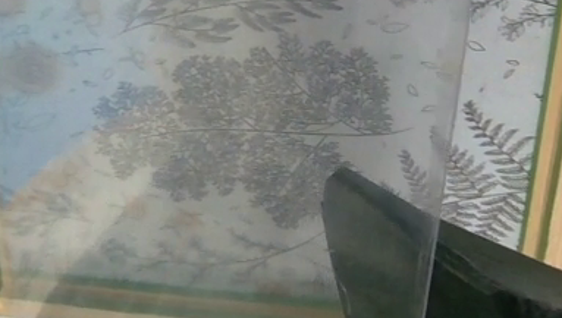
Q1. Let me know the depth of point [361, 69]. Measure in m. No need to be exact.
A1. Close to 0.31 m.

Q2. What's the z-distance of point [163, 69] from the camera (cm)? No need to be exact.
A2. Roughly 32 cm from the viewpoint.

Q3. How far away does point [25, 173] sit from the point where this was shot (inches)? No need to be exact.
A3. Its depth is about 14 in.

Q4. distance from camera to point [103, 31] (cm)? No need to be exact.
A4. Estimated at 31 cm.

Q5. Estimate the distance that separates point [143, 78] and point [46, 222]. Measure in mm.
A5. roughly 116 mm

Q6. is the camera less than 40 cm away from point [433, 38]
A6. Yep

